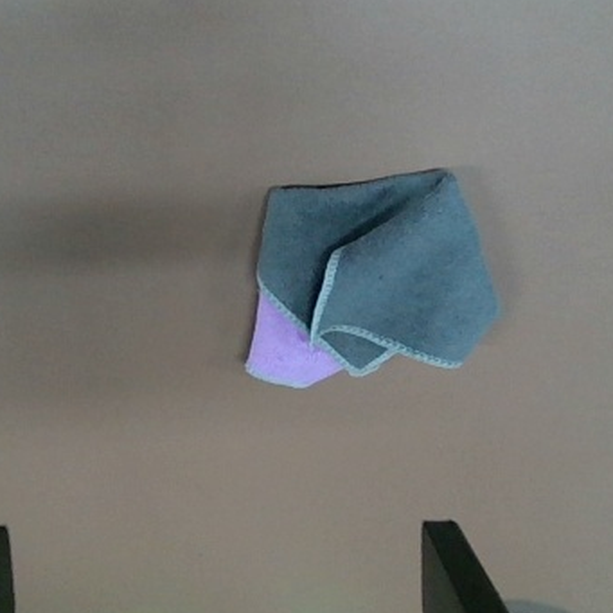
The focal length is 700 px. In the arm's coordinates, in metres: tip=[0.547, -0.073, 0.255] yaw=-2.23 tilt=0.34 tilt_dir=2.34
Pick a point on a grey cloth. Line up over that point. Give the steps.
Grey cloth: at (373, 266)
Going straight down, the gripper lands at: (266, 181)
Offset right in the picture ~ 0.061 m
Offset up in the picture ~ -0.040 m
Picture right, in the arm's axes = (cos(yaw), sin(yaw)) = (cos(-2.23), sin(-2.23)) = (-0.612, -0.790)
Picture up, in the arm's axes = (-sin(yaw), cos(yaw)) = (0.790, -0.612)
Move = offset right * picture right + offset up * picture up = 0.061 * (-0.612, -0.790) + (-0.040) * (0.790, -0.612) = (-0.069, -0.024) m
Goal = tip + move = (0.547, -0.073) + (-0.069, -0.024) = (0.478, -0.097) m
Distance to move = sqrt((-0.069)**2 + (-0.024)**2) = 0.073 m
Lined up already (within 0.02 m)? 0.073 >= 0.02, so no
